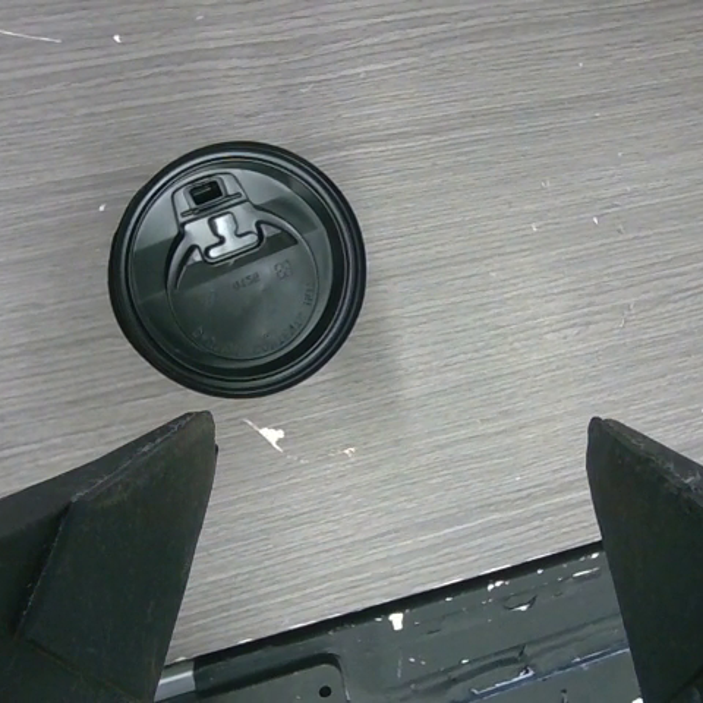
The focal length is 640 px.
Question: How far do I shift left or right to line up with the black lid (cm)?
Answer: Left: 6.3 centimeters.

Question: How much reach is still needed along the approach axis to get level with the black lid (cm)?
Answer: Around 9.6 centimeters.

